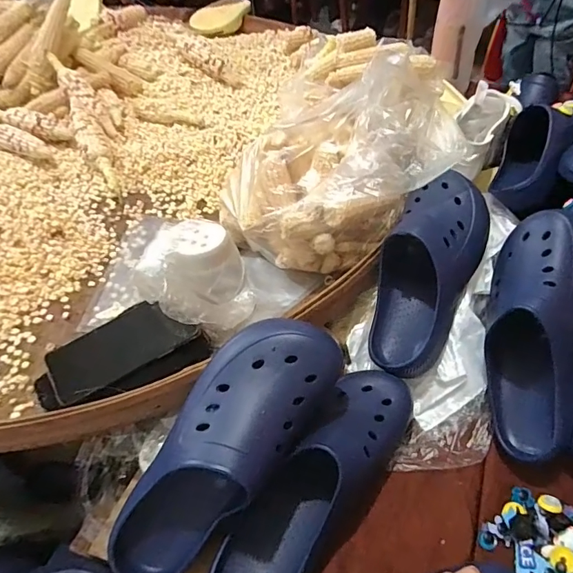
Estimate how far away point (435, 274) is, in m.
0.524
